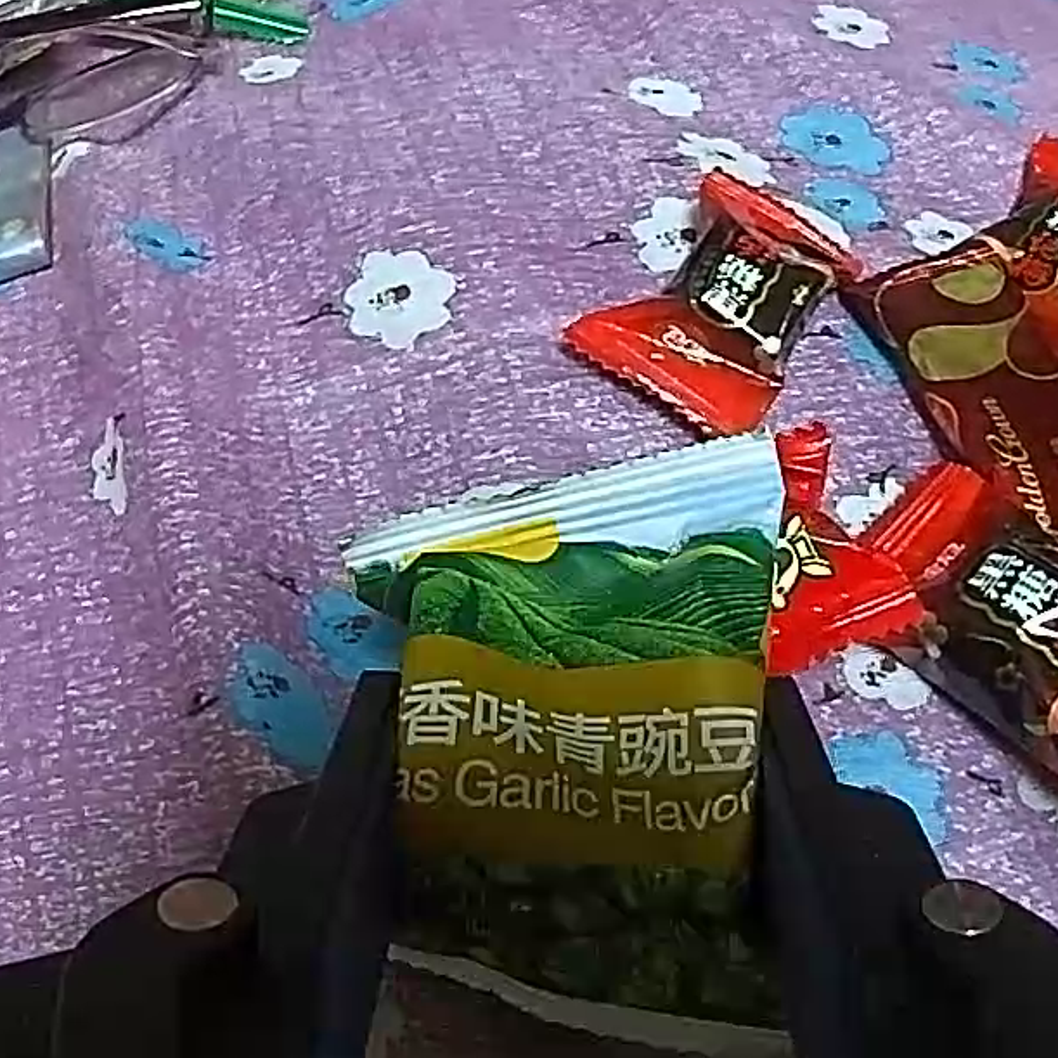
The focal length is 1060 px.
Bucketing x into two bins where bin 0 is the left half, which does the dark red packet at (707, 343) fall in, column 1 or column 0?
Column 1.
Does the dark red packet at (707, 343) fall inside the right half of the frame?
Yes.
